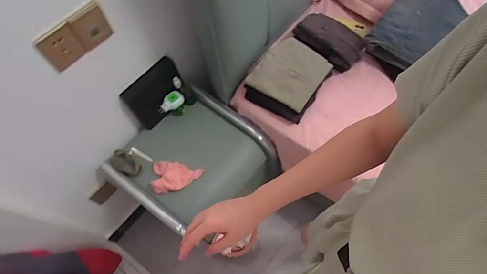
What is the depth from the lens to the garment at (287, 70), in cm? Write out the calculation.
Opposite edges: (307, 45), (268, 97)
Actual span across the view ≈ 20.6 cm
Apparent span = √((307 − 268)² + (97 − 45)²) = 65 px
Focal length ≈ 290 px
Distance = focal length × actual span / apparent span = 290 × 20.6 / 65 = 91.9 cm
